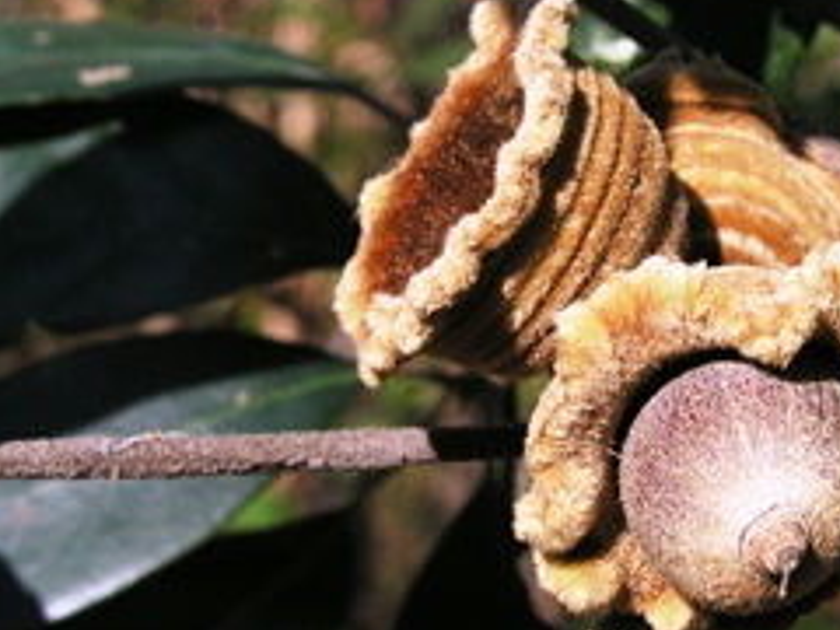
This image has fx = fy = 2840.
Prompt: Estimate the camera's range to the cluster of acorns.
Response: ~188 millimetres

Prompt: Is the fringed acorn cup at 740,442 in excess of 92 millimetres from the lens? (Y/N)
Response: Y

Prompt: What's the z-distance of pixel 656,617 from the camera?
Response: ~195 millimetres

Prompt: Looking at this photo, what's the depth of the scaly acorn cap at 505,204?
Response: ~188 millimetres

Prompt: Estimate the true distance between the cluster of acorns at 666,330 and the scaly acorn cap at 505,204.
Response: ~14 millimetres

